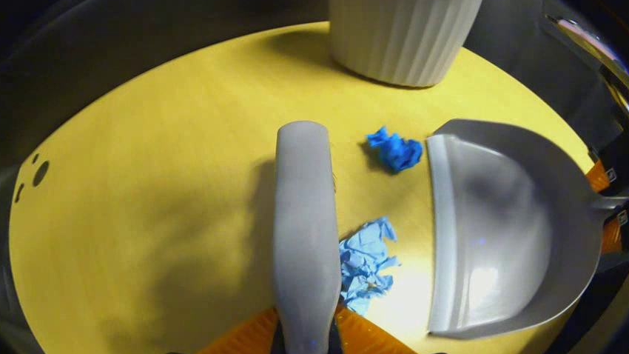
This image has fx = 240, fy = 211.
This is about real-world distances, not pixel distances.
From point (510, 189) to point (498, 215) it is 1.9 inches.
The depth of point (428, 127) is 9.6 inches.
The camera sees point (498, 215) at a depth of 7.2 inches.
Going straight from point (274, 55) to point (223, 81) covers 3.9 inches.
